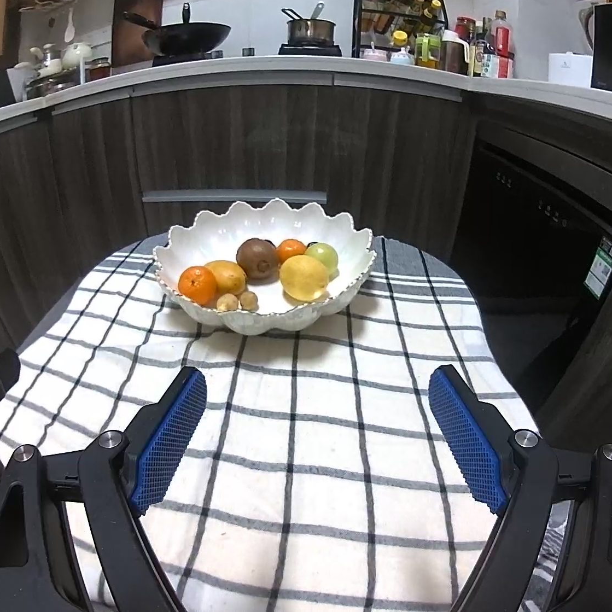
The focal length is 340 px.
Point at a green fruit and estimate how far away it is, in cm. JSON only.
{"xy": [319, 250], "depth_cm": 44.1}
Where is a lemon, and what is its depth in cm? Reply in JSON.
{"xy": [304, 277], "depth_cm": 39.4}
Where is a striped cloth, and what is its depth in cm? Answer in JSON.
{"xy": [319, 489], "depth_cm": 22.3}
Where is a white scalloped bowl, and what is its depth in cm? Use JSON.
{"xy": [213, 238], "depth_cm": 49.7}
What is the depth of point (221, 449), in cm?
24.8
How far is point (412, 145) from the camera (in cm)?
85.4
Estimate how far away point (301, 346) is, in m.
0.367
